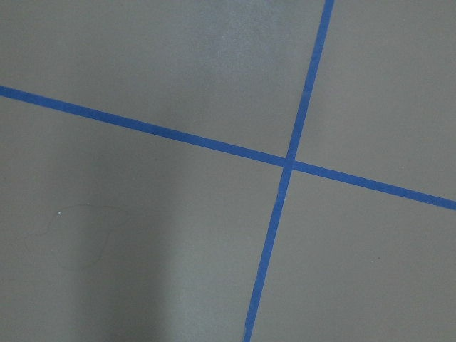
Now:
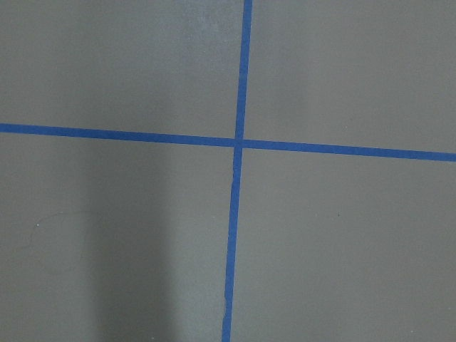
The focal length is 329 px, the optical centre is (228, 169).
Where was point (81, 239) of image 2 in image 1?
[103, 236]
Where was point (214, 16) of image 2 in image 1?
[288, 26]
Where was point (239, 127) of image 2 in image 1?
[292, 147]
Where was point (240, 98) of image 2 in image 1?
[299, 117]
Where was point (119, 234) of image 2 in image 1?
[145, 238]
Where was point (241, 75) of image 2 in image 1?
[304, 93]
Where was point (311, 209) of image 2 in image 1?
[352, 246]
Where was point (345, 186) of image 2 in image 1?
[391, 228]
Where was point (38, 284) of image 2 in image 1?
[47, 277]
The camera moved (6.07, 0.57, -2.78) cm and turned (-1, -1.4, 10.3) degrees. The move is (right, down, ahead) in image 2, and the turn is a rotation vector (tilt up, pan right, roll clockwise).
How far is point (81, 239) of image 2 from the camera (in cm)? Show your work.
In image 1: (103, 236)
Lens distortion: small
Without the rotation = (103, 236) rotated by (1, 1.4, -10.3) degrees = (126, 250)
Shift in x = 126 - 81 = 45 px
Pixels from centre = 126 - 228 = -102 px
Depth = (focal length * move right - pixels from centre * move ahead) / shift = (329 * 6.07 - (-102) * (-2.78)) / 45 = (1997.03 - 283.56) / 45 = 1713.47 / 45 = 38.1 cm
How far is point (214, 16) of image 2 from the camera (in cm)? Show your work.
In image 1: (288, 26)
Lens distortion: small
Without the rotation = (288, 26) rotated by (1, 1.4, -10.3) degrees = (269, 9)
Shift in x = 269 - 214 = 55 px
Pixels from centre = 269 - 228 = 41 px
Depth = (focal length * move right - pixels from centre * move ahead) / shift = (329 * 6.07 - 41 * (-2.78)) / 55 = (1997.03 - (-113.98)) / 55 = 2111.01 / 55 = 38.4 cm
